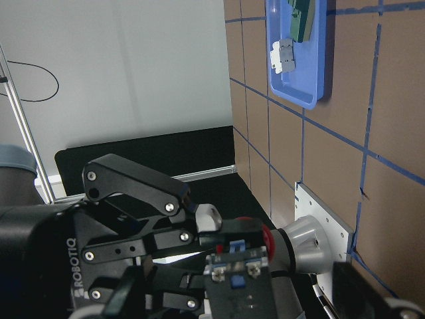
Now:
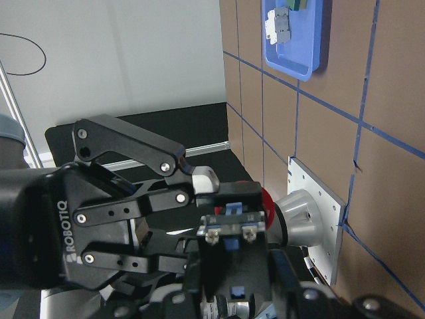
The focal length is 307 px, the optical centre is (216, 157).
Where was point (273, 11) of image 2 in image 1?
[278, 42]
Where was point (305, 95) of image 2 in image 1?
[310, 122]
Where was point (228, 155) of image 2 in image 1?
[234, 179]
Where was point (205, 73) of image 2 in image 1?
[212, 98]
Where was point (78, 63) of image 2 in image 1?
[89, 89]
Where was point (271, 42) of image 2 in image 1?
[277, 72]
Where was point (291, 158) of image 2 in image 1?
[297, 184]
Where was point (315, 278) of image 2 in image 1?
[324, 306]
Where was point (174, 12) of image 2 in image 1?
[182, 40]
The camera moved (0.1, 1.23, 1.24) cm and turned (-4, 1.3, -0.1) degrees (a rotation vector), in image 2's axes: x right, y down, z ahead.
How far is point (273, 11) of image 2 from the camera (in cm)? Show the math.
In image 1: (278, 42)
Lens distortion: small
With the camera's turn undone = (278, 42) rotated by (4, -1.3, 0.1) degrees = (273, 18)
Shift in y = 18 − 11 = 7 px, too small to triangulate
Depth ≈ 74.2 cm
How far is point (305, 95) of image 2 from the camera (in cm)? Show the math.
In image 1: (310, 122)
Lens distortion: small
With the camera's turn undone = (310, 122) rotated by (4, -1.3, 0.1) degrees = (303, 101)
Shift in y = 101 − 95 = 6 px, too small to triangulate
Depth ≈ 74.0 cm
